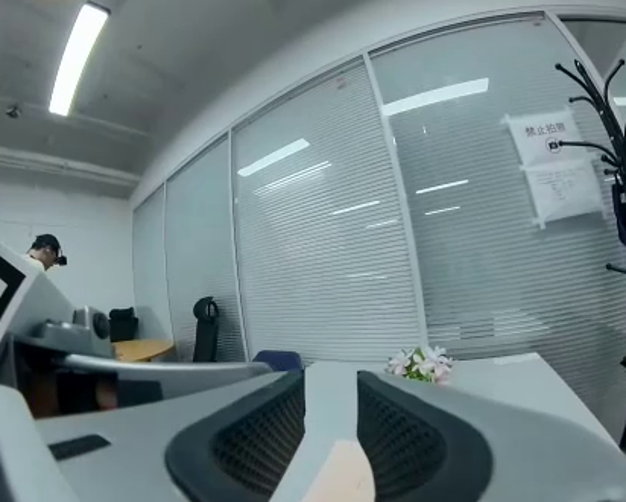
<question>Along the camera's viewing axis, how much farther is the surface at (354, 102) than the surface at (433, 306)? [feet] Digits only.</question>
<answer>0.8</answer>
<question>What's the distance between the surface at (505, 231) and the surface at (433, 306)? [feet] Digits only.</question>
<answer>1.3</answer>
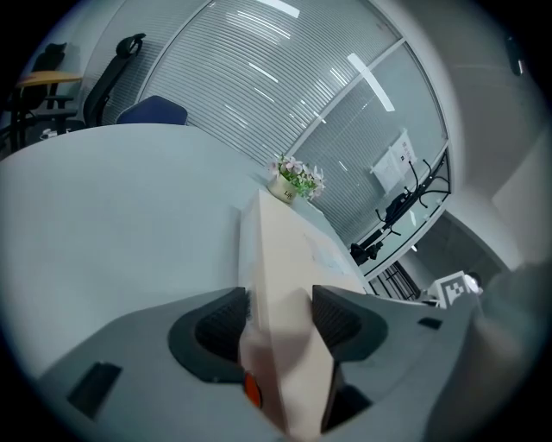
<question>Along the camera's viewing axis, how much farther is the surface at (171, 182) than the folder @ (285, 260)? [feet] Digits only.</question>
<answer>0.2</answer>
<question>What's the distance between the surface at (384, 261) and the surface at (171, 182)? [feet] Digits only.</question>
<answer>7.3</answer>
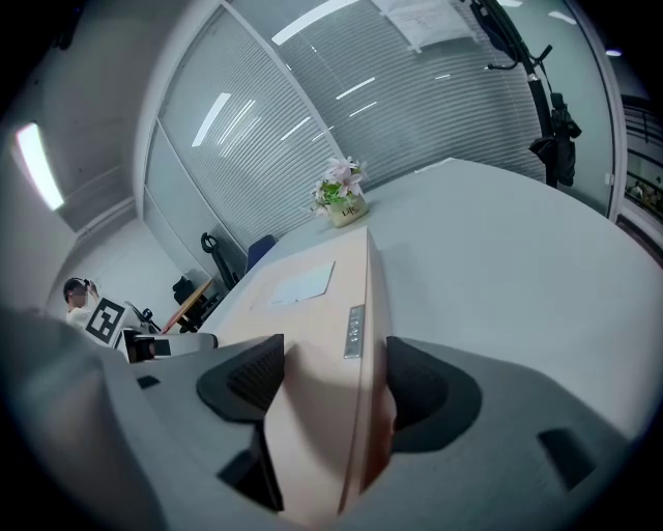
<question>Along the camera's viewing axis, how much farther is the surface at (349, 134) than the folder @ (311, 301)? [feet] Digits only.</question>
<answer>1.5</answer>
<question>What's the distance between the folder @ (311, 301) and the surface at (286, 120)? [feet] Digits only.</question>
<answer>2.9</answer>
